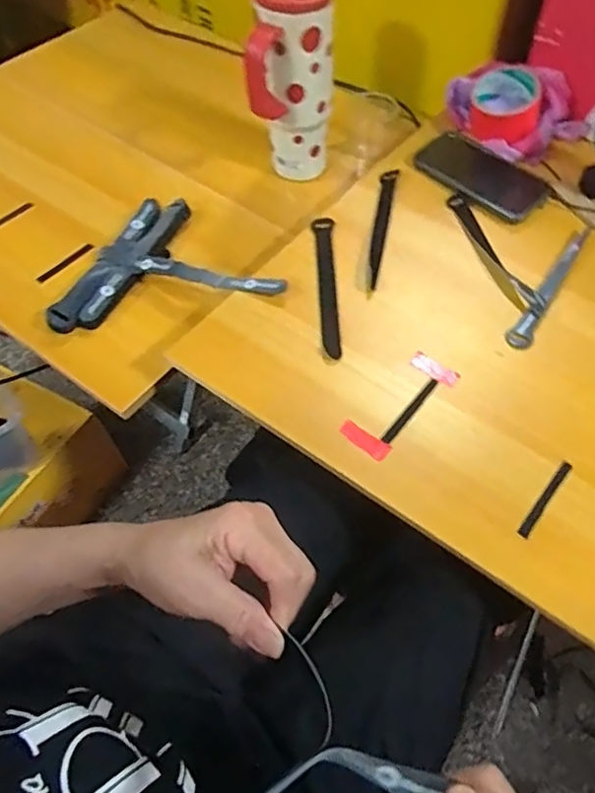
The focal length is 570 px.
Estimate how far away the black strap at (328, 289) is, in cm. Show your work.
Endpoints: (322, 217), (331, 361)
Real size ≈ 15.0 cm
Size in pixels = √((331 - 322)² + (361 - 217)²) = 144 px
Depth = focal length · real size / size in pixels = 570 · 15.0 / 144 = 59.4 cm
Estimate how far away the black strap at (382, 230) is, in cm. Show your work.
Endpoints: (391, 169), (367, 292)
Real size ≈ 14.3 cm
Size in pixels = √((391 - 367)² + (292 - 169)²) = 125 px
Depth = focal length · real size / size in pixels = 570 · 14.3 / 125 = 65.2 cm
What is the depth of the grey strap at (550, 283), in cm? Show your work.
Endpoints: (591, 230), (512, 348)
Real size ≈ 15.2 cm
Size in pixels = √((591 - 512)² + (348 - 230)²) = 142 px
Depth = focal length · real size / size in pixels = 570 · 15.2 / 142 = 61.0 cm
